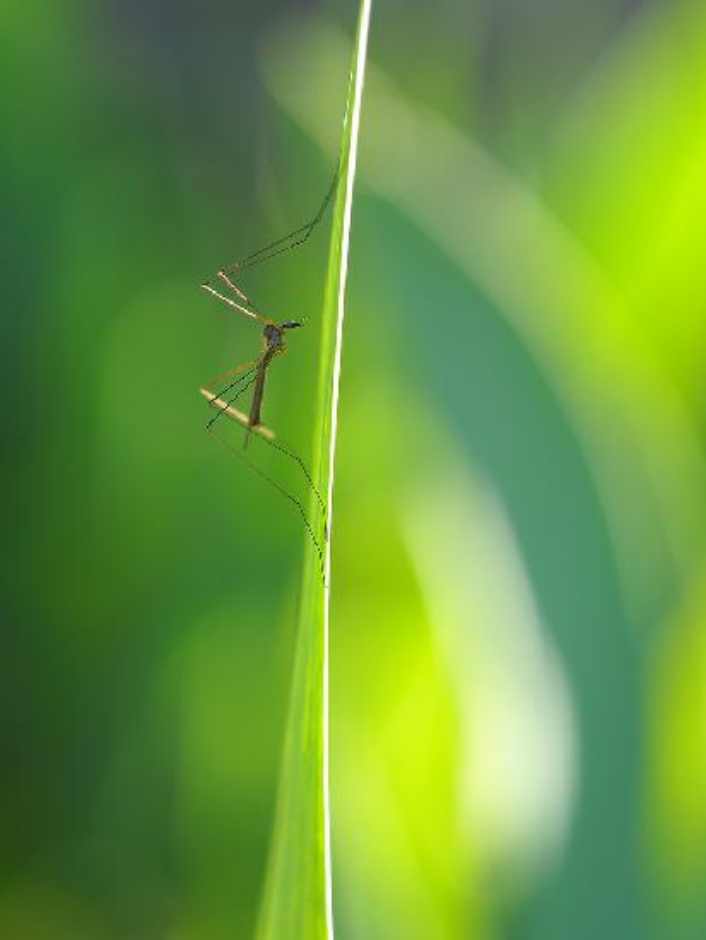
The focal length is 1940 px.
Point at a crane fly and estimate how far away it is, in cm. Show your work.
Position in the image: (262, 363)
Edges: (320, 564), (334, 175)
Span in pixels = sqrt((334 - 320)^2 + (564 - 175)^2) = 389 px
Physical span ≈ 4.4 cm
Distance from the camera = focal length * physical span / span in pixels = 1940 * 4.4 / 389 = 21.9 cm
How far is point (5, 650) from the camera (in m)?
0.218
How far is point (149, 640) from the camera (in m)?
0.214
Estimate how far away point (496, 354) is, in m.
0.160
